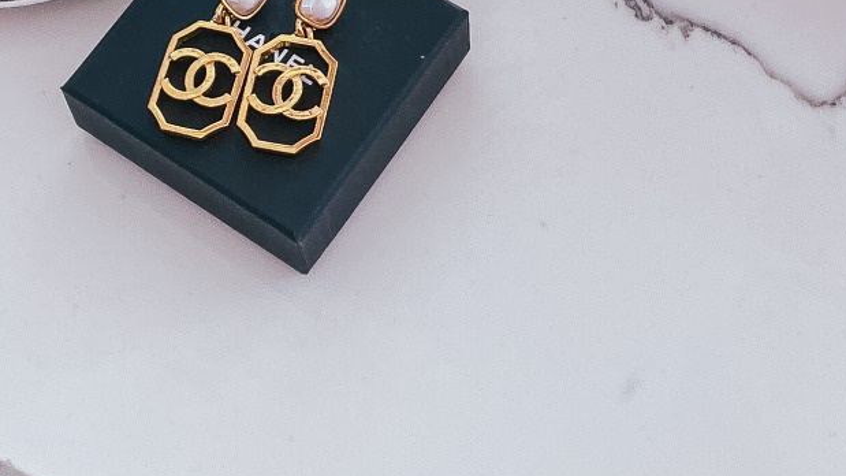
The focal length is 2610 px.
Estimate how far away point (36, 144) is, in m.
0.866
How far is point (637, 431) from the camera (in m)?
0.798
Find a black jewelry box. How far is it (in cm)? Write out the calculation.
Location: (364, 85)
Opposite edges: (69, 104), (468, 44)
Span in pixels = sqrt((468 - 69)^2 + (104 - 44)^2) = 403 px
Actual span ≈ 12.9 cm
Distance = focal length * actual span / span in pixels = 2610 * 12.9 / 403 = 83.5 cm
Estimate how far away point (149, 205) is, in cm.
85.1
